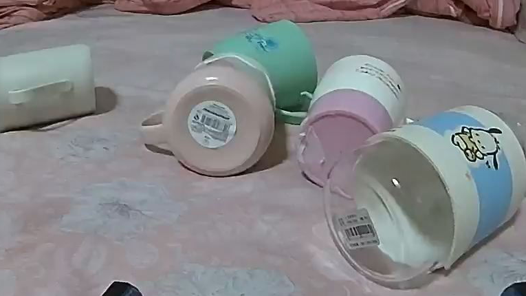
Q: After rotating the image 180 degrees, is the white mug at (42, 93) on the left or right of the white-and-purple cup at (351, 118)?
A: Right
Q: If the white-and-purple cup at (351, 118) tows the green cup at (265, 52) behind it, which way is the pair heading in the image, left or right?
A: Right
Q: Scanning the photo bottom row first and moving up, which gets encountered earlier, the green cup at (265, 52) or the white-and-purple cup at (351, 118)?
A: The white-and-purple cup
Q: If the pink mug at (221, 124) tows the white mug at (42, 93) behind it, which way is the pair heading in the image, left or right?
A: Right
